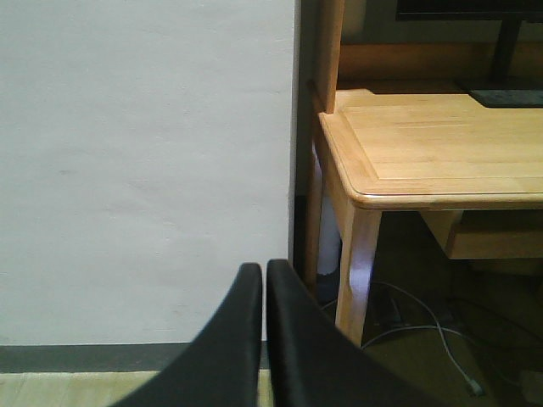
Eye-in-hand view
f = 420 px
<question>Tell me the distance between the camera and the spot at (464, 51). Report lengths in centimeters.</question>
<answer>I'd estimate 94.7 cm.</answer>
<question>Could you estimate how far the spot at (318, 302) is from the camera (centimeters)?</question>
<answer>About 132.7 cm from the camera.</answer>
<question>From where this photo was taken, how far away is the spot at (143, 323) (centimeters)?</question>
<answer>Approximately 103.7 cm.</answer>
<question>Estimate depth: the spot at (15, 97). Report lengths in centimeters.</question>
<answer>75.7 cm from the camera.</answer>
<question>Given the spot at (266, 159) and the spot at (333, 156), return the one farther from the camera.</question>
<answer>The spot at (266, 159) is further.</answer>
<question>Guess how far the spot at (32, 258) is from the lens. Report lengths in centimeters.</question>
<answer>Approximately 93.2 cm.</answer>
<question>Report the point-to-point distance between the spot at (15, 97) and the spot at (32, 258). Report lengths in centimeters.</question>
<answer>Just about 36.6 cm.</answer>
